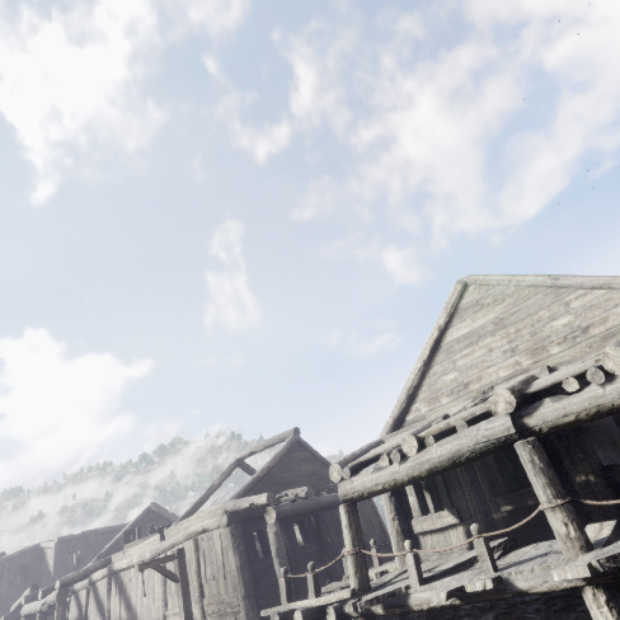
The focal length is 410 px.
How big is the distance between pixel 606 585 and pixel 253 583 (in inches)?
467

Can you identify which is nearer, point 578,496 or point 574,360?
point 578,496

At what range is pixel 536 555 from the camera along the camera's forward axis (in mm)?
7227

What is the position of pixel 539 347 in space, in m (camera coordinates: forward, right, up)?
(9.57, 5.35, -0.90)

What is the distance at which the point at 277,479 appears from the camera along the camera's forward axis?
17991mm

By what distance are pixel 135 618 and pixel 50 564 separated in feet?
42.2

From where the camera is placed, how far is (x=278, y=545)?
13.3 m

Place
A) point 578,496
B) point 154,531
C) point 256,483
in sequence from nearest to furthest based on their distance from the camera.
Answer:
point 578,496 < point 256,483 < point 154,531

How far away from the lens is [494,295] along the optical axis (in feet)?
34.4

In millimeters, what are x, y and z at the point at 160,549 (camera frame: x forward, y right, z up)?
(17339, -6371, -10254)

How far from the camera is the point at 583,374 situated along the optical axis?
8.01m

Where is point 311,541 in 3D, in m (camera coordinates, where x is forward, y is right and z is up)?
(17.14, 0.08, -9.77)

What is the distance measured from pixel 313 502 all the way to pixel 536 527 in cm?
876

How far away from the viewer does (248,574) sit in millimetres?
14010

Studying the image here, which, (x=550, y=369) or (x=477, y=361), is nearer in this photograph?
(x=550, y=369)

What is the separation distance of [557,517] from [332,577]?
13166mm

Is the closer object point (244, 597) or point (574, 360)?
point (574, 360)

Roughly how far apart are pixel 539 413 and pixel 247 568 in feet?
38.5

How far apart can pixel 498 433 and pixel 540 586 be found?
7.49ft

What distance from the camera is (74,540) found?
88.7 feet

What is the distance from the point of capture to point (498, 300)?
10388mm

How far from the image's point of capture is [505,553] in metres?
8.19

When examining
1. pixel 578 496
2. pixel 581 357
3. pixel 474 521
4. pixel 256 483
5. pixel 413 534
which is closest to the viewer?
pixel 578 496
